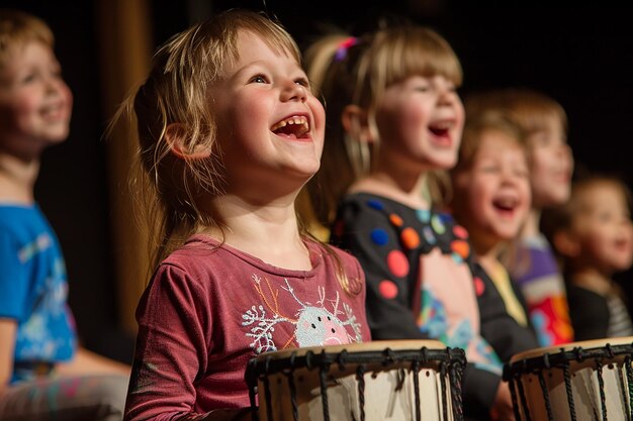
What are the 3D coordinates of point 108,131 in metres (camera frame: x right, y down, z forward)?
(-0.41, -0.16, 3.99)

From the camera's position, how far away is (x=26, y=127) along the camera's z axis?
5.98 m

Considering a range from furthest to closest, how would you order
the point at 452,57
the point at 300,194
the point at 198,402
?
the point at 452,57 → the point at 300,194 → the point at 198,402

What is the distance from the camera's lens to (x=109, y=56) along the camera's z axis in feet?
30.4

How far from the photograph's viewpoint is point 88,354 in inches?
245

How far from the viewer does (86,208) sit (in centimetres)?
912

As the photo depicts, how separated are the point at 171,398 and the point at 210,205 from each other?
24.0 inches

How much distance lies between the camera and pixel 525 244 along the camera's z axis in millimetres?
6980

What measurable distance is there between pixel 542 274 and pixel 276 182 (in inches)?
129

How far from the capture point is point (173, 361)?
3248 millimetres

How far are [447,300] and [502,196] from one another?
3.65 ft

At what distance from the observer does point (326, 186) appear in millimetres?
5348

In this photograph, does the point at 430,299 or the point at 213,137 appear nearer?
the point at 213,137

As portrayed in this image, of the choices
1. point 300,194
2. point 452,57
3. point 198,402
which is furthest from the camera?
point 452,57

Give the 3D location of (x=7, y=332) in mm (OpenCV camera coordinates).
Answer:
(-827, 328, 5375)

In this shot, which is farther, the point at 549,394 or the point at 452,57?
the point at 452,57

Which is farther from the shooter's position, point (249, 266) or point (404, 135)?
point (404, 135)

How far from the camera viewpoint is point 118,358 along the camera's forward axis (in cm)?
704

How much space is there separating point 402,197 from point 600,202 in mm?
2837

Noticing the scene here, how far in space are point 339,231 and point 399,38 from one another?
0.65 metres

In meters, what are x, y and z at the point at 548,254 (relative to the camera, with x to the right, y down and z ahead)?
(0.81, 0.15, 6.96)

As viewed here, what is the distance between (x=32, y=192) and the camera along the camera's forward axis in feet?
28.6

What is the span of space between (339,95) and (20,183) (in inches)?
46.5
